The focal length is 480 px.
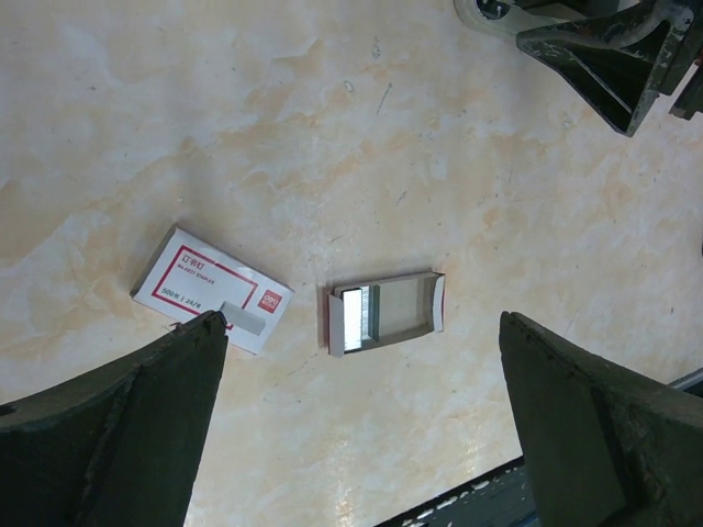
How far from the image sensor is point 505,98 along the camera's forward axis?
294 mm

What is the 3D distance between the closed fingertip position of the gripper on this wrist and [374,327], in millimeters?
138

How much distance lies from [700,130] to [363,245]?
33.4 cm

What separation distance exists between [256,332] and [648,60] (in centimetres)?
21.4

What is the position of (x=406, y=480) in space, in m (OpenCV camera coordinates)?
(0.040, 0.155, 0.336)

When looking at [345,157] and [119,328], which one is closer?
[119,328]

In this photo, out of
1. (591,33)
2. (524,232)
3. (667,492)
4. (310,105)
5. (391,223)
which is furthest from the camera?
(524,232)

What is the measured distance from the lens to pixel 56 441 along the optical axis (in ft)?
0.22

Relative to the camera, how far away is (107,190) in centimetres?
20.8

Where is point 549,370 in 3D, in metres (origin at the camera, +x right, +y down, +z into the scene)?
(0.046, 0.025, 0.109)

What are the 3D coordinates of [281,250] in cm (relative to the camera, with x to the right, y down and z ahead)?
(-3.7, -0.7, 25.1)

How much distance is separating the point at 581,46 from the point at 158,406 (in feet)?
0.77

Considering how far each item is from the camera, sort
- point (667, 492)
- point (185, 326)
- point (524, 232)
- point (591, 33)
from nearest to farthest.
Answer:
1. point (667, 492)
2. point (185, 326)
3. point (591, 33)
4. point (524, 232)

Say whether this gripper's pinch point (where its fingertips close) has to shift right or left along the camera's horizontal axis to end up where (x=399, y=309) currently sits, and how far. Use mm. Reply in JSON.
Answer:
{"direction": "right", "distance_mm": 27}

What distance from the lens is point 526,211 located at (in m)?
0.33

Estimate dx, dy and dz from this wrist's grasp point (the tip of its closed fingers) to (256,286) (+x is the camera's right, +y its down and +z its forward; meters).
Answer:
(-0.050, -0.008, 0.089)

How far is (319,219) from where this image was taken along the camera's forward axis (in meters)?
0.26

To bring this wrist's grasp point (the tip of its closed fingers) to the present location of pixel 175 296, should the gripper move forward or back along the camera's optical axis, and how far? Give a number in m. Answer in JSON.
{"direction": "forward", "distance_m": 0.070}

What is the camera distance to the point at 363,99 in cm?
25.1

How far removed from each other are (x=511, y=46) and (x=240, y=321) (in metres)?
0.23

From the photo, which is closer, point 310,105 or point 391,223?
point 310,105

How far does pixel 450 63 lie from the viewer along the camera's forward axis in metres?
0.27

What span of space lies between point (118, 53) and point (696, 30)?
0.22 meters

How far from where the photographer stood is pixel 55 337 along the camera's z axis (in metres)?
0.21

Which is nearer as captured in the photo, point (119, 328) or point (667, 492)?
point (667, 492)

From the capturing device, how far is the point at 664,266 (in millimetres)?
420

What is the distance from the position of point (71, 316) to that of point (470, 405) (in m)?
0.27
